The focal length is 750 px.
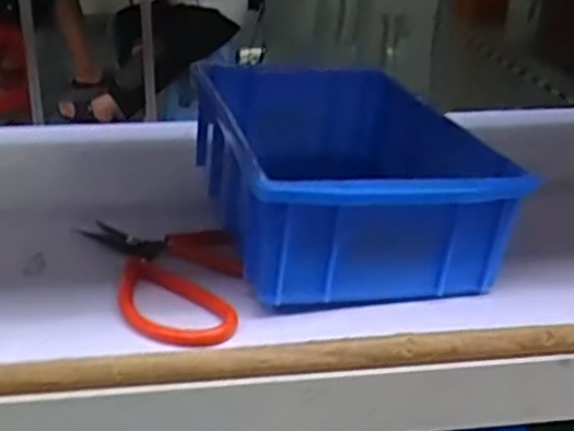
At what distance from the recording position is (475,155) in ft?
1.300

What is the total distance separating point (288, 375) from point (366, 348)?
0.037 meters

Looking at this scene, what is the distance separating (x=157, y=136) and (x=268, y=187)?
0.909ft

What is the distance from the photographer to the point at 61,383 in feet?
1.027

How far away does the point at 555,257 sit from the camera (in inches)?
21.50

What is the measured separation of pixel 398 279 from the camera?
35.7cm

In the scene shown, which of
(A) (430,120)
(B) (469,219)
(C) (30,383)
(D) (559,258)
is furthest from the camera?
(D) (559,258)

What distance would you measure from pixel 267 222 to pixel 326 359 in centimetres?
6.7

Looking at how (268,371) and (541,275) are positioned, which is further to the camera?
(541,275)

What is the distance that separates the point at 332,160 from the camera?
50.5 cm

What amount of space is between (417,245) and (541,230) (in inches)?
9.05

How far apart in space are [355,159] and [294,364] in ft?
0.695

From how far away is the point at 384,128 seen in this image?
49.6 cm

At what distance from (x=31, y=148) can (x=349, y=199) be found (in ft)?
1.147

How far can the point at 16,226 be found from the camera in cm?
59.0

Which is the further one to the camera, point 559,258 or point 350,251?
point 559,258

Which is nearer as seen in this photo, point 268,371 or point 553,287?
point 268,371

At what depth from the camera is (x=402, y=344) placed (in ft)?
1.122

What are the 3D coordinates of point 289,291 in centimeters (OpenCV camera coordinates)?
(0.1, 3.4, 34.0)

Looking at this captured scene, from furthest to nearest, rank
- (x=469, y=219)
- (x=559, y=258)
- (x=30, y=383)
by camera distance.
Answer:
1. (x=559, y=258)
2. (x=469, y=219)
3. (x=30, y=383)

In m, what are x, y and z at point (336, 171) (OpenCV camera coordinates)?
(0.033, -0.030, 0.510)

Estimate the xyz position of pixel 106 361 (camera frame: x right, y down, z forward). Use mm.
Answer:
(-77, 62, 317)

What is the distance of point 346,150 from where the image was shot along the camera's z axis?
510 millimetres
